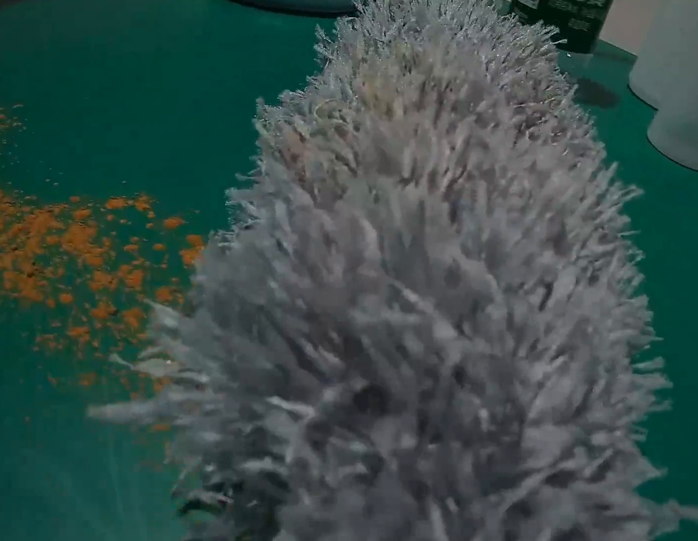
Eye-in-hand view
Query: From the camera's point of view, is the surface at column 631, row 22 or the surface at column 678, row 440 farther away?
Result: surface at column 631, row 22
Query: Identify whichever of the surface at column 92, row 333 and the surface at column 68, row 97 lies farther from the camera.
Result: surface at column 68, row 97
Query: Is it the surface at column 634, row 46 or the surface at column 32, row 109 that's closer to the camera?
Result: surface at column 32, row 109
Query: Need depth of the surface at column 5, row 389 from the camera. (Unit: centimeters)
Result: 11.8
